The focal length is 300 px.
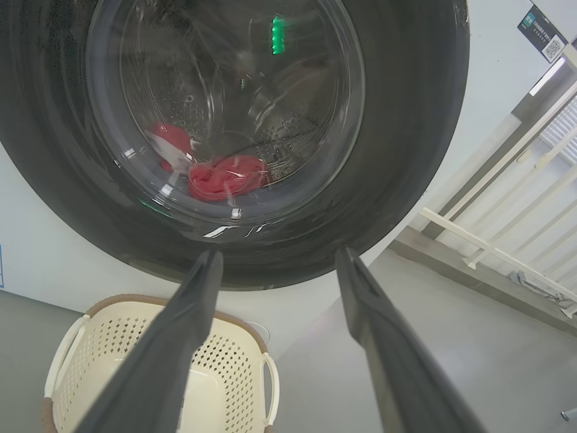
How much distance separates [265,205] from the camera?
41.6 centimetres

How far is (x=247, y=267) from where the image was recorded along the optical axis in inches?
15.46

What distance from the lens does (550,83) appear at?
118.6 cm

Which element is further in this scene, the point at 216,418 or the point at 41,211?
the point at 216,418

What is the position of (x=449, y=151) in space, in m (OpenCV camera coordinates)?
(0.202, -0.081, 0.366)

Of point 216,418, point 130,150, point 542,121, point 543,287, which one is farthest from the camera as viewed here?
point 543,287

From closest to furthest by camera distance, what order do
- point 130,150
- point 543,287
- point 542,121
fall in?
point 130,150, point 542,121, point 543,287

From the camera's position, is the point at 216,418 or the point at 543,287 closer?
the point at 216,418

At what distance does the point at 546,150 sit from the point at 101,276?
5.924 ft

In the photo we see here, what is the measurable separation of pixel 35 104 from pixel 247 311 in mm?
414

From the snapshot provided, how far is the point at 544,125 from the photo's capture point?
128.2cm

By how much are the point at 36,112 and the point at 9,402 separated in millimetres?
408

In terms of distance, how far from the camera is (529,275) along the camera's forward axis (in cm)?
174.1

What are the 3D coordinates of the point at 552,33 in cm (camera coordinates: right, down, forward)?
(28.2, -19.6, 29.7)

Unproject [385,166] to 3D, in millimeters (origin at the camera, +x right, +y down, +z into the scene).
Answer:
(110, -55, 330)

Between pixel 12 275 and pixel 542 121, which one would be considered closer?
pixel 12 275

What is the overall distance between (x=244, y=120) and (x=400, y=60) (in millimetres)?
219

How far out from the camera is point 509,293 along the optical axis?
1.591 metres

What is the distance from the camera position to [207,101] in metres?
0.395

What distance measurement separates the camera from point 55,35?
0.253 metres

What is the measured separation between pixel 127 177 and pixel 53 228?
0.481 ft

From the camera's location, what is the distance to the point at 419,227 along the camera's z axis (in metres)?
1.652

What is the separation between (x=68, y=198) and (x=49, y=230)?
0.342ft
